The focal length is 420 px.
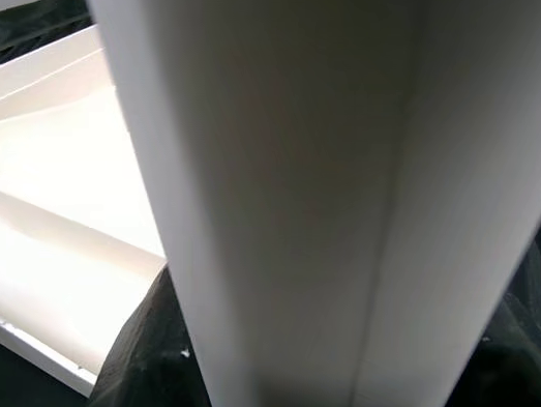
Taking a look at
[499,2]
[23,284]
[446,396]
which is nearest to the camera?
[499,2]

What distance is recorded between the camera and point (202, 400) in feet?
0.207

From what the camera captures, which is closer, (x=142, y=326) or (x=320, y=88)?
(x=320, y=88)

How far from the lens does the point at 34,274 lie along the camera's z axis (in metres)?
0.193

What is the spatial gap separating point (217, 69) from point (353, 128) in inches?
0.60

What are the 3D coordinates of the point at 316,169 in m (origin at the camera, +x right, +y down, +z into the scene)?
(0.005, -0.004, 0.047)

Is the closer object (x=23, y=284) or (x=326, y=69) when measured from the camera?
(x=326, y=69)

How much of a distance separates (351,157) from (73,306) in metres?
0.169

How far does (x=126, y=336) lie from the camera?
0.064 metres

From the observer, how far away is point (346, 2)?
3.8 centimetres

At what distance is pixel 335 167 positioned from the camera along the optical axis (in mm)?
46

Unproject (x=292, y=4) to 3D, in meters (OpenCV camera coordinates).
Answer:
(0.002, -0.018, 0.038)

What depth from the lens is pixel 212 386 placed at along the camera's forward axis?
63mm

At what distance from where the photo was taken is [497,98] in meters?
0.043

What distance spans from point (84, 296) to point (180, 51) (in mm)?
167

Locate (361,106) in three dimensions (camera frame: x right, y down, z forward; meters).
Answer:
(0.009, -0.010, 0.043)

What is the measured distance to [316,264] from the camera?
0.176 feet

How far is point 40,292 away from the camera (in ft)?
0.606

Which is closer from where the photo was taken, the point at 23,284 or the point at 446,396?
the point at 446,396

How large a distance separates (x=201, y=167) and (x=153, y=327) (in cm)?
2.8

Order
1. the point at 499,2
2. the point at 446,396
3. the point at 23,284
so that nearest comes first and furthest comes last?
the point at 499,2
the point at 446,396
the point at 23,284

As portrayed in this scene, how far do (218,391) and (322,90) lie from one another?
4.6 centimetres
